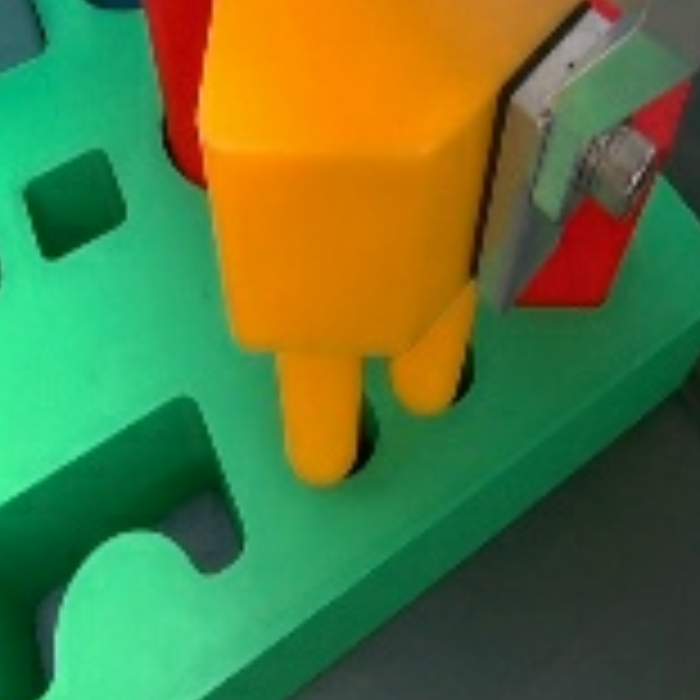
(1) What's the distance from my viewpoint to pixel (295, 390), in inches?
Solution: 6.1 inches
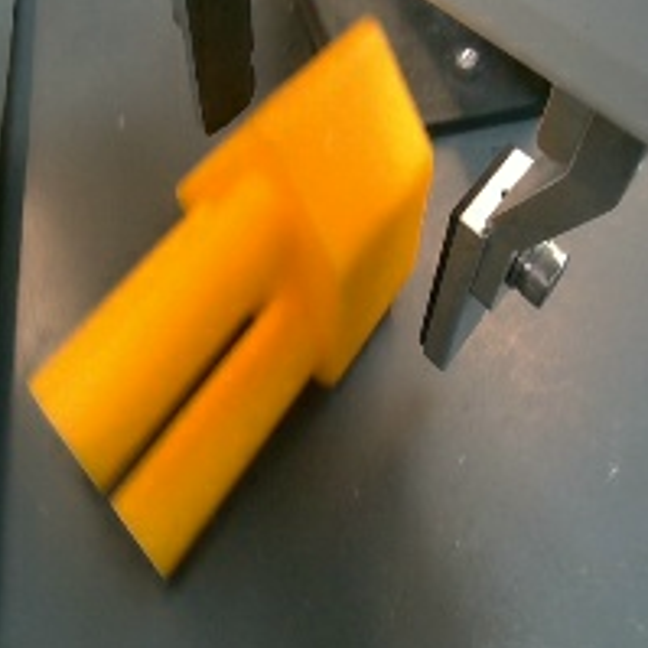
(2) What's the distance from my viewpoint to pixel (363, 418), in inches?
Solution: 6.0 inches
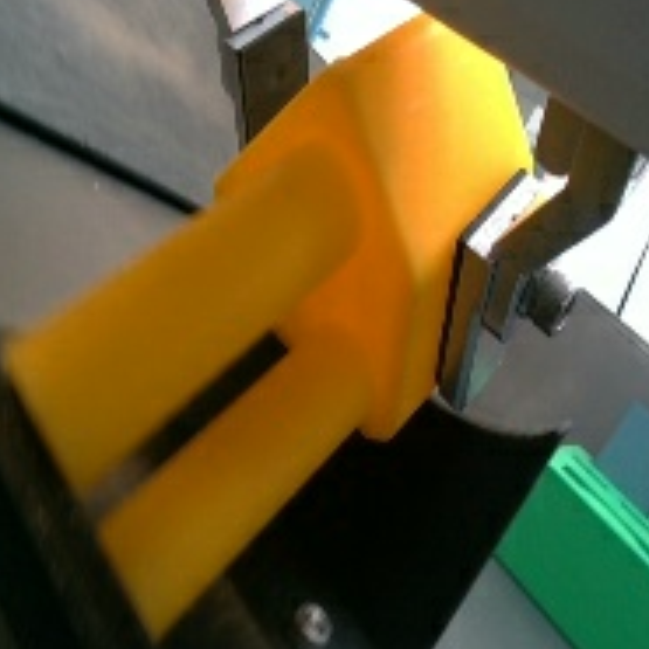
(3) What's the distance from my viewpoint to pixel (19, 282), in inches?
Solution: 7.4 inches
